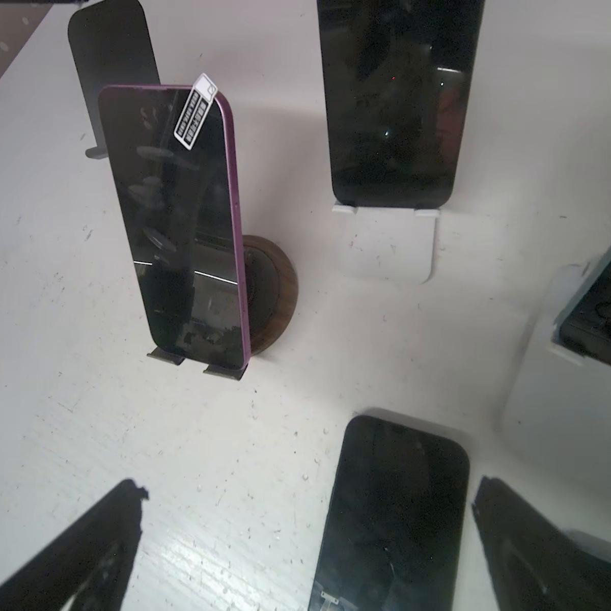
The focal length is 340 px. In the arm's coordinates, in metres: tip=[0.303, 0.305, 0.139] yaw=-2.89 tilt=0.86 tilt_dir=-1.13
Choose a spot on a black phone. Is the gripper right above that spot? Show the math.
Black phone: pixel (396, 49)
Spot straight below the gripper: (355, 472)
Error right in the picture ≈ 0.037 m
Error up in the picture ≈ 0.172 m
Picture right, in the arm's axes = (cos(yaw), sin(yaw)) = (cos(-2.89), sin(-2.89)) = (-0.969, -0.249)
Picture up, in the arm's axes = (-sin(yaw), cos(yaw)) = (0.249, -0.969)
Move = error right · picture right + error up · picture up = 0.037 · (-0.969, -0.249) + 0.172 · (0.249, -0.969) = (0.007, -0.176) m
Target = tip + move = (0.303, 0.305) + (0.007, -0.176) = (0.310, 0.129) m
Length of the move = √(0.007² + (-0.176)²) = 0.176 m
Lined up (within 0.02 m)? 0.176 ≥ 0.02, so no
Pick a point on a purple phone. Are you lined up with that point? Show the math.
Purple phone: pixel (176, 185)
Spot straight below the gripper: (355, 472)
Error right in the picture ≈ -0.073 m
Error up in the picture ≈ 0.125 m
Picture right, in the arm's axes = (cos(yaw), sin(yaw)) = (cos(-2.89), sin(-2.89)) = (-0.969, -0.249)
Picture up, in the arm's axes = (-sin(yaw), cos(yaw)) = (0.249, -0.969)
Move = error right · picture right + error up · picture up = -0.073 · (-0.969, -0.249) + 0.125 · (0.249, -0.969) = (0.102, -0.103) m
Target = tip + move = (0.303, 0.305) + (0.102, -0.103) = (0.405, 0.202) m
Length of the move = √(0.102² + (-0.103)²) = 0.145 m
Lined up (within 0.02 m)? 0.145 ≥ 0.02, so no
